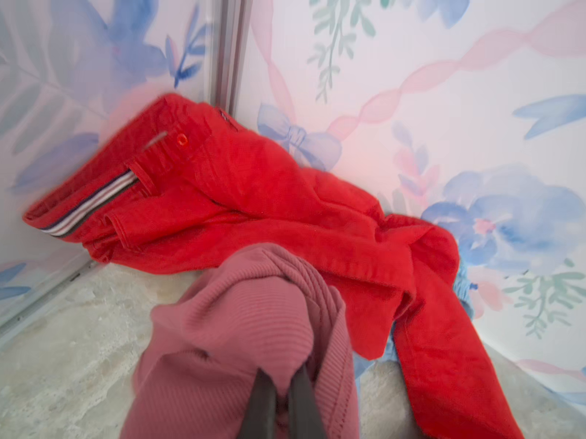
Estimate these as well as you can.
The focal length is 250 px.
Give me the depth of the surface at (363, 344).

21.0 cm

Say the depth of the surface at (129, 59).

24.3 cm

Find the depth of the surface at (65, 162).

23.8 cm

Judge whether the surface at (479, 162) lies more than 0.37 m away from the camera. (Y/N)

N

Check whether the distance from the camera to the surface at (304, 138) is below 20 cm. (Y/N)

N

